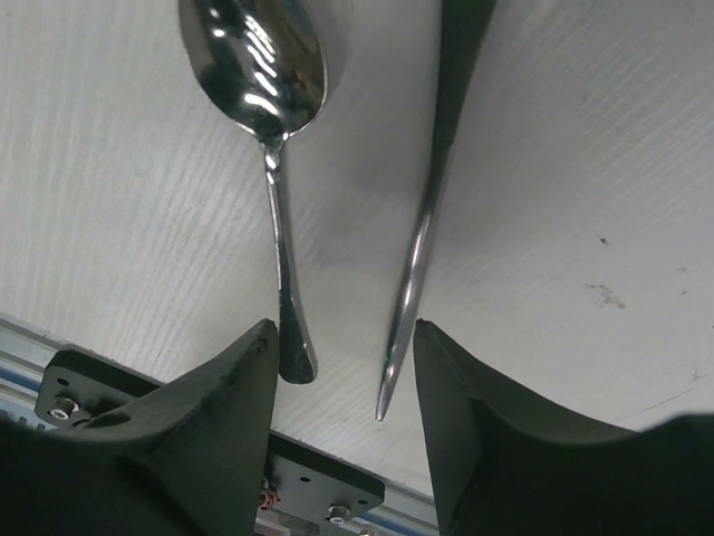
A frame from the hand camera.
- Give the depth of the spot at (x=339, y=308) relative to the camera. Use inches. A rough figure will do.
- About 7 in.
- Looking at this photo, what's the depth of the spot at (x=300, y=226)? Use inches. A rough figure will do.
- About 6 in.
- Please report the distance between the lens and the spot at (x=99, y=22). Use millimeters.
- About 125 mm.
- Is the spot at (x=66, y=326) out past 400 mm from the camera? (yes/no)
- No.
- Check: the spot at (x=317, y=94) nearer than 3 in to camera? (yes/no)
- No.
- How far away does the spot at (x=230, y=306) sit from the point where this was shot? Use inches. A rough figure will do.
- About 8 in.
